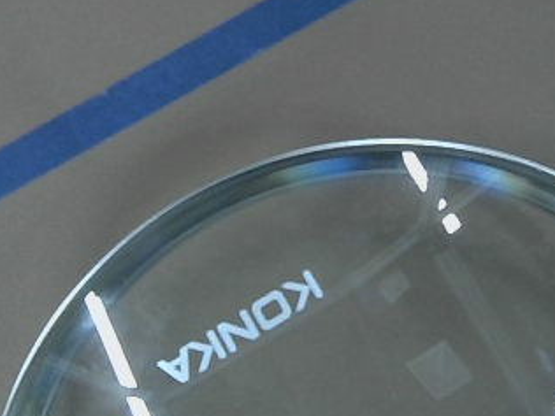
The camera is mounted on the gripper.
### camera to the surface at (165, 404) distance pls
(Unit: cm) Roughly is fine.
21 centimetres

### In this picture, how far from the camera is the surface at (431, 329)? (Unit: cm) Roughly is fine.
20 centimetres

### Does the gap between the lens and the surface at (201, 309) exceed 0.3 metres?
no

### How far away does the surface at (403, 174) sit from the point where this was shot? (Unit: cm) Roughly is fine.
20 centimetres

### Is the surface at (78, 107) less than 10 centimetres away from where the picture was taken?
no

